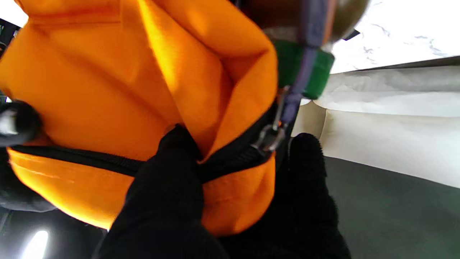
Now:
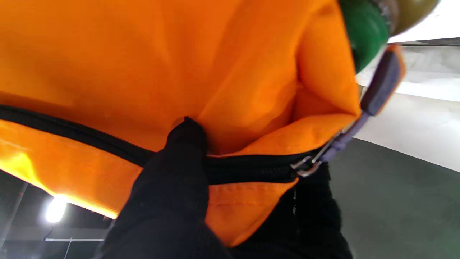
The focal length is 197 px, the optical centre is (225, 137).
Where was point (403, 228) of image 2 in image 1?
[386, 240]
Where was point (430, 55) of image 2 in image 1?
[376, 77]
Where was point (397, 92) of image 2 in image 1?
[355, 110]
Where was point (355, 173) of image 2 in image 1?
[334, 191]
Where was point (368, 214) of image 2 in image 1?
[352, 230]
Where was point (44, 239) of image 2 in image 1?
out of view
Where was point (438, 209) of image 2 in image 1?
[413, 216]
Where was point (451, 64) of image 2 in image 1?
[394, 84]
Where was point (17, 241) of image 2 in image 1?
out of view
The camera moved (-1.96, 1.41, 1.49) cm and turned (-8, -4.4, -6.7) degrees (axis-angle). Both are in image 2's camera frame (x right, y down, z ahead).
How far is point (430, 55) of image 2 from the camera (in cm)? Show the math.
Match in image 1: (376, 77)
Lens distortion: too large to triangulate
Depth ≈ 45.0 cm
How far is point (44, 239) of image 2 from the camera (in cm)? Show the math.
Match in image 1: out of view, so can't triangulate
Depth ≈ 251.8 cm
